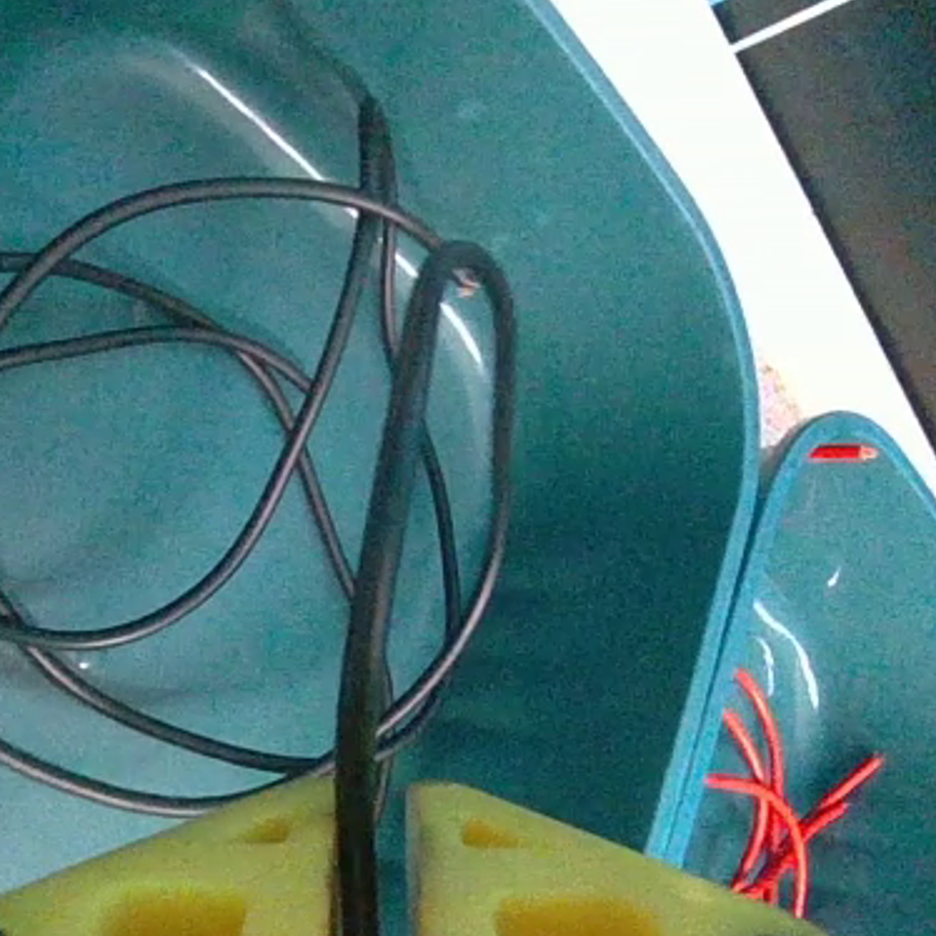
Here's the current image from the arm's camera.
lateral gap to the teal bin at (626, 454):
2.1 inches right.
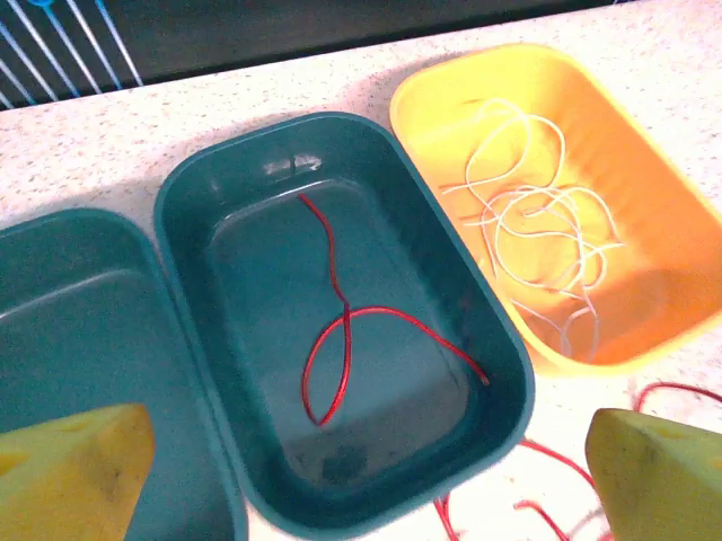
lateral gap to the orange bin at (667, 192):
8.1 inches right.
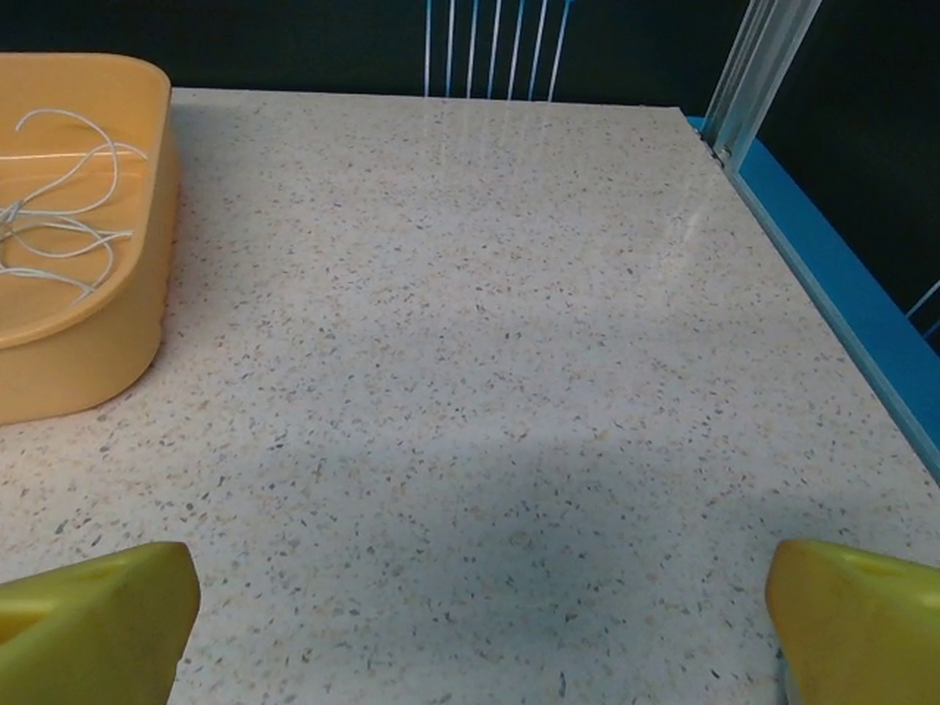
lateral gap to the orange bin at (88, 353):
6.2 inches left.
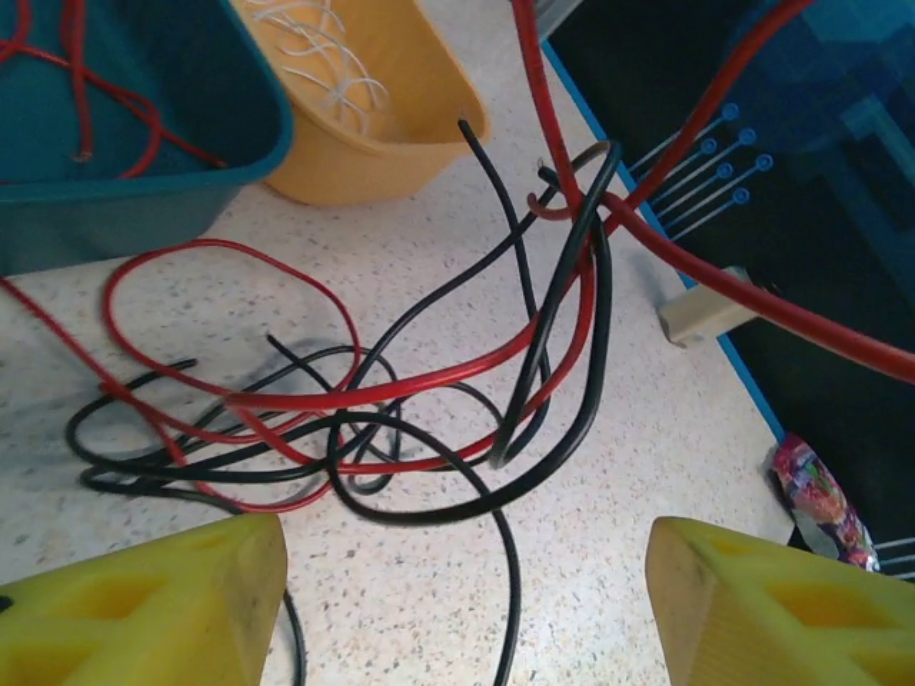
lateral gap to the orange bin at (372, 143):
1.8 inches left.
